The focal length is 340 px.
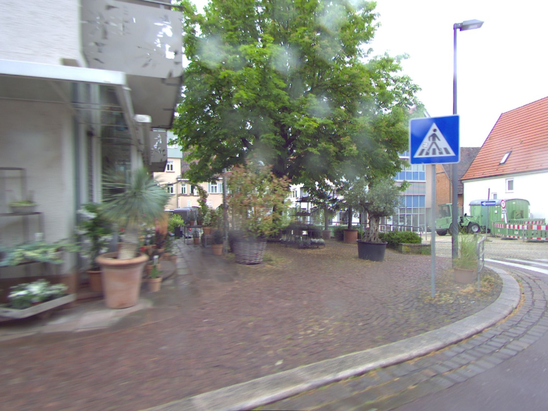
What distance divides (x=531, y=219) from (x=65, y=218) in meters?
28.2

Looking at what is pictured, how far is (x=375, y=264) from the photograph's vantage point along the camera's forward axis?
862 cm

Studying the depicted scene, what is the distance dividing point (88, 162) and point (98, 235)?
2453 mm

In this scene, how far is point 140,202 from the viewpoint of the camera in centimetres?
462

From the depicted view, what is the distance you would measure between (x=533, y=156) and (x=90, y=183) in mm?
33792

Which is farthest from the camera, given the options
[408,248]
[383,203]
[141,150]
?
[408,248]

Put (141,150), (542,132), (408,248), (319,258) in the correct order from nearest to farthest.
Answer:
(141,150) < (319,258) < (408,248) < (542,132)

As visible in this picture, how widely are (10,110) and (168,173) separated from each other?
4329cm

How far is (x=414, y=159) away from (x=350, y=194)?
4.71 meters

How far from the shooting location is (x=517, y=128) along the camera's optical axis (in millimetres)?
33085

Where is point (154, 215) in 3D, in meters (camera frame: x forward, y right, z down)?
(4.70, -1.66, 0.14)

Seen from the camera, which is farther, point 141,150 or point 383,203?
point 383,203

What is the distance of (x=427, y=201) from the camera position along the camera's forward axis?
45232mm

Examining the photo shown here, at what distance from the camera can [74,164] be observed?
215 inches

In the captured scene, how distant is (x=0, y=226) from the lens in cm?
415

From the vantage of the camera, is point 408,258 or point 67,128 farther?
point 408,258

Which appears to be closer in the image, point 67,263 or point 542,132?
point 67,263

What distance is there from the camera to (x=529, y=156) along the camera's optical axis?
95.4ft

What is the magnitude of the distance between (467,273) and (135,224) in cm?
645

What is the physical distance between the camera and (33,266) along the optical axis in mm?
4256

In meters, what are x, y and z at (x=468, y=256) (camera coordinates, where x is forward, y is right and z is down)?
(7.29, 4.18, 1.05)

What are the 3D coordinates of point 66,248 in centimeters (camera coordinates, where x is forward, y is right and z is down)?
(418, -259, 52)

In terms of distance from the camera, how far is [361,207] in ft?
36.9
